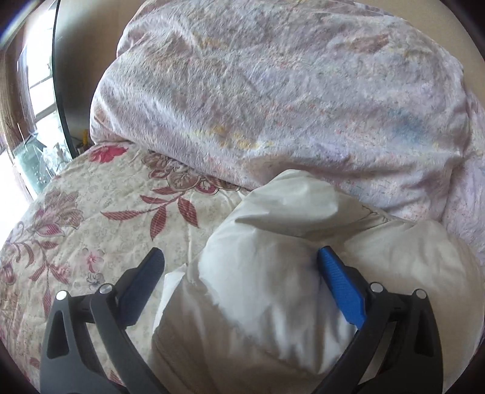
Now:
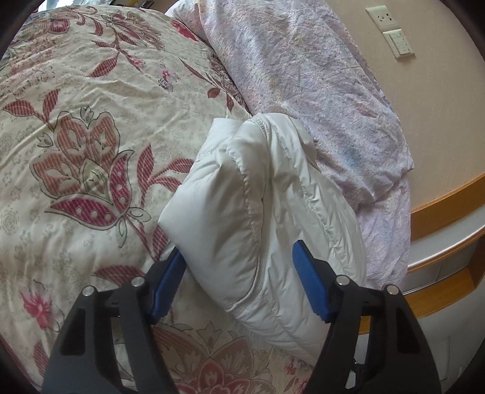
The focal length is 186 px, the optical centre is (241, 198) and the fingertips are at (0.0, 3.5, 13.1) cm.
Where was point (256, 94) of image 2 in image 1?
[220, 160]
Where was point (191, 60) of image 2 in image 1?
[117, 197]
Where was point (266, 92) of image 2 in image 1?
[222, 153]
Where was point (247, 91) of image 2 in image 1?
[208, 166]
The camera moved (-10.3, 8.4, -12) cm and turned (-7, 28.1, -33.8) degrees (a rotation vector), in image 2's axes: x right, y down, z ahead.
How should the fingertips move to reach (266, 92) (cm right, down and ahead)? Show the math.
Match in image 1: (222, 153)
Lens distortion: large, but it has little effect on this depth
Corrected for the turn = (222, 153) rotated by (7, -28.1, 33.8) degrees = (164, 87)
Parallax in x = 164 - 266 = -102 px
Pixels from centre = 164 - 241 = -77 px
Depth = (focal length * move right - pixels from centre * move ahead) / parallax = (186 * (-10.3) - (-77) * (-12)) / (-102) = (-1915.8 - 924) / (-102) = -2839.8 / (-102) = 27.8 cm
Right of the camera ≈ 4.3 cm
Down from the camera ≈ -17.9 cm
From the fingertips = (right, down, depth) - fingertips = (4.3, -17.9, 27.8) - (0.0, 3.5, 13.1) = (4.3, -21.4, 14.7) cm
If I closed now, would that point be between the fingertips? no
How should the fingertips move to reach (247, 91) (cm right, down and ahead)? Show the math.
Match in image 1: (208, 166)
Lens distortion: large, but it has little effect on this depth
Corrected for the turn = (208, 166) rotated by (7, -28.1, 33.8) degrees = (139, 86)
Parallax in x = 139 - 247 = -108 px
Pixels from centre = 139 - 241 = -102 px
Depth = (focal length * move right - pixels from centre * move ahead) / parallax = (186 * (-10.3) - (-102) * (-12)) / (-108) = (-1915.8 - 1224) / (-108) = -3139.8 / (-108) = 29.1 cm
Right of the camera ≈ 1.0 cm
Down from the camera ≈ -18.8 cm
From the fingertips = (right, down, depth) - fingertips = (1.0, -18.8, 29.1) - (0.0, 3.5, 13.1) = (1.0, -22.3, 16.0) cm
If I closed now, would that point be between the fingertips? no
